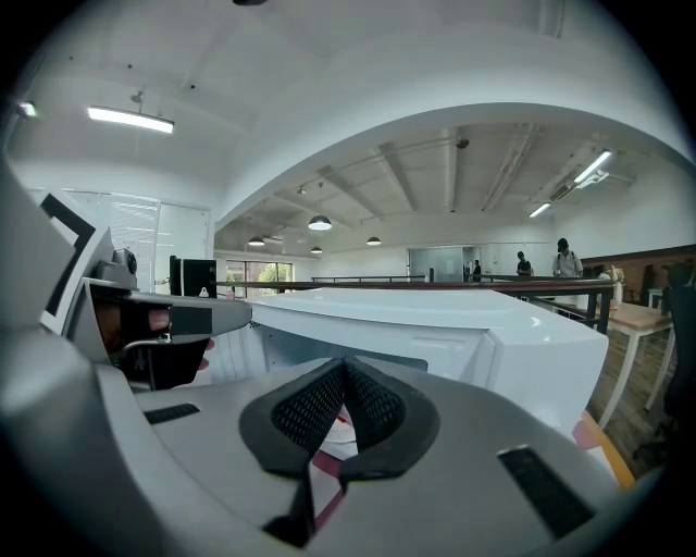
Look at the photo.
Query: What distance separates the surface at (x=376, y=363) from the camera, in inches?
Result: 3.6 inches
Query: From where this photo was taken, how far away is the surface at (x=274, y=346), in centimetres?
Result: 33.1 centimetres
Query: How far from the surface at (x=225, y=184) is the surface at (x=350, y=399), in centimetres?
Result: 395.5 centimetres
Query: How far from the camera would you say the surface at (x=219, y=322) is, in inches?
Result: 4.0 inches
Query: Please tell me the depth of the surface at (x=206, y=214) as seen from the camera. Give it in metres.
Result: 2.554 metres
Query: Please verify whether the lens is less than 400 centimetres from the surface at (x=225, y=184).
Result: yes
